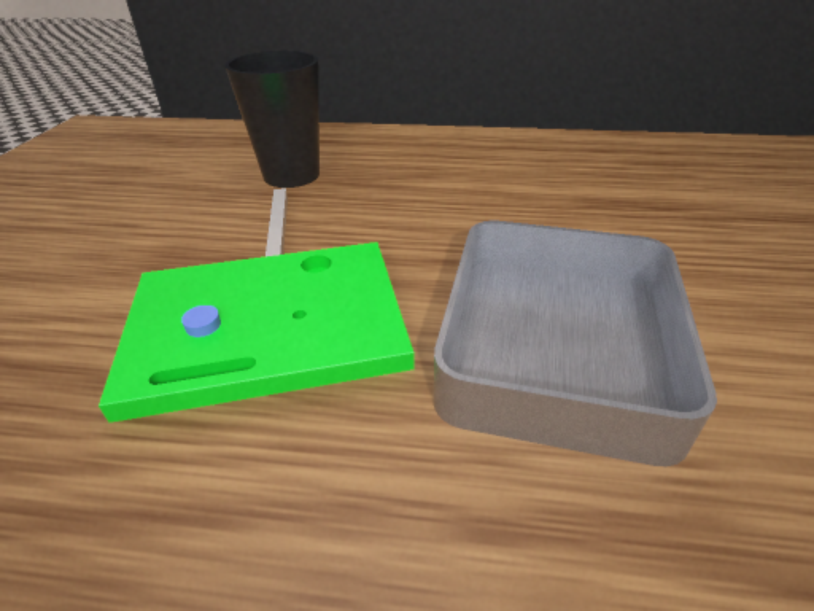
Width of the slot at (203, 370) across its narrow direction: 0.9 centimetres
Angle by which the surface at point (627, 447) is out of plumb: 0°
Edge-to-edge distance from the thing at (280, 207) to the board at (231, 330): 0.4 centimetres
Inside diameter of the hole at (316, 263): 1.9 centimetres
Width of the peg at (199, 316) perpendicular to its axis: 1.8 centimetres
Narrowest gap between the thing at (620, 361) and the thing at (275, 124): 17.5 centimetres
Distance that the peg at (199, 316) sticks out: 0.7 centimetres
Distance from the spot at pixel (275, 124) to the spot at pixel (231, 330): 19.1 centimetres
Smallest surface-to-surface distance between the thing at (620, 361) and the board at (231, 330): 1.3 centimetres
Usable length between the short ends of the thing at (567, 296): 12.9 centimetres
